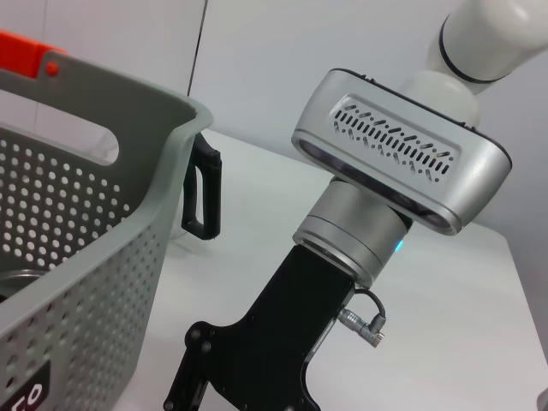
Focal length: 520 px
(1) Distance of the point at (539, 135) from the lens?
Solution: Close to 32.6 inches.
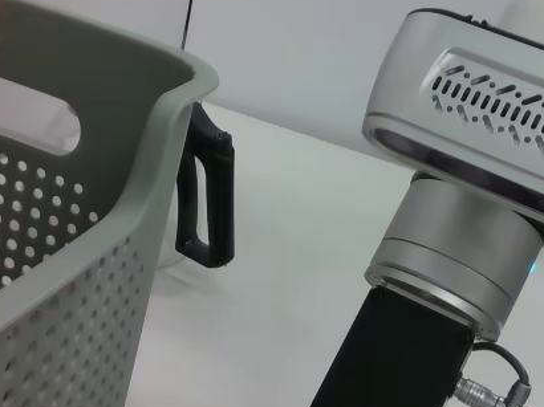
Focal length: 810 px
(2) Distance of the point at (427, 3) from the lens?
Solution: Close to 34.3 inches.
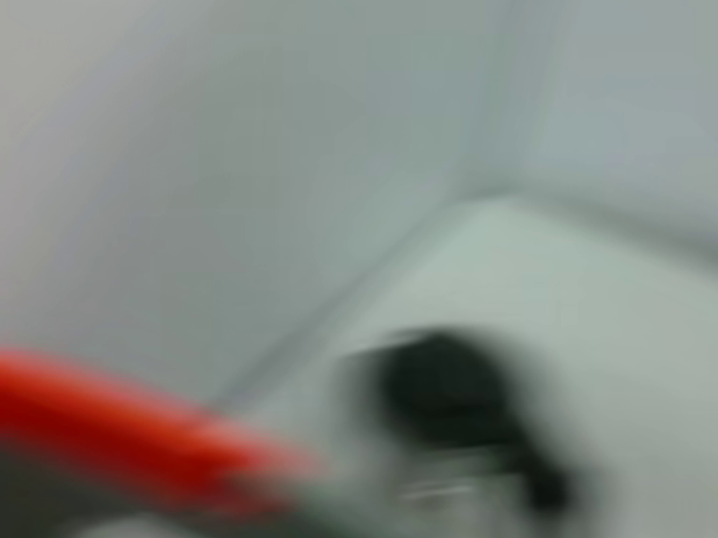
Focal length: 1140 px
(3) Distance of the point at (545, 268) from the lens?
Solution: Close to 31.9 inches.
